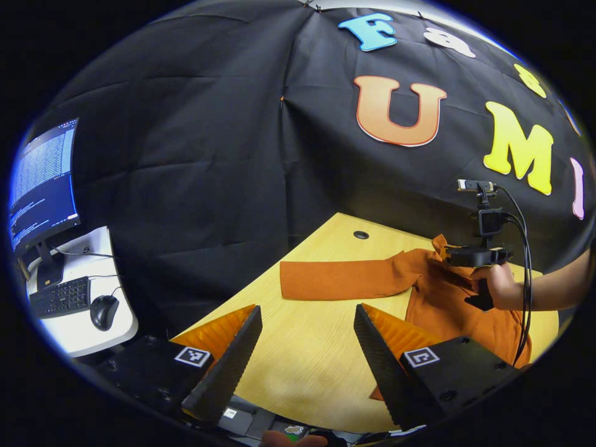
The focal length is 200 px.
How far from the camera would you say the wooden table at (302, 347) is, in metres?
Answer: The wooden table at (302, 347) sits about 0.257m away.
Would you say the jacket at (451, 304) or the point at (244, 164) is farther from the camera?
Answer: The point at (244, 164) is deeper.
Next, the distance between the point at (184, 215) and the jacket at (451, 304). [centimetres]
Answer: Close to 85.6cm.
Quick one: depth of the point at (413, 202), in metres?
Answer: That's 0.588m.
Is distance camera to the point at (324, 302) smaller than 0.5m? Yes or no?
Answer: yes
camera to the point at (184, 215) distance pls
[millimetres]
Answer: 632mm or so.
